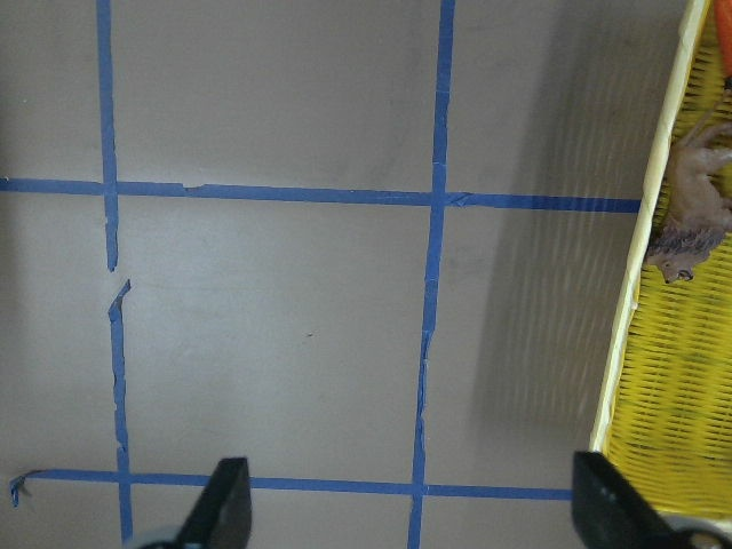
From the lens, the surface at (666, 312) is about 40 centimeters away.
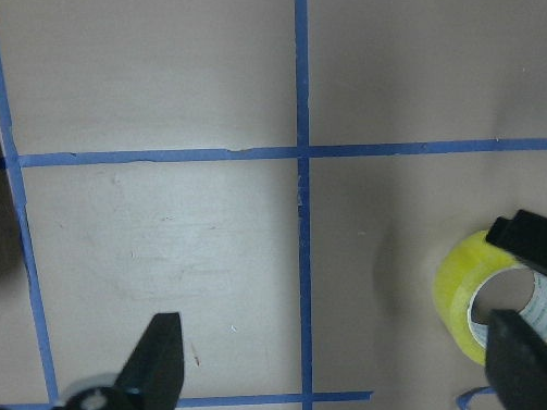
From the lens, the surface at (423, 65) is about 40 centimeters away.
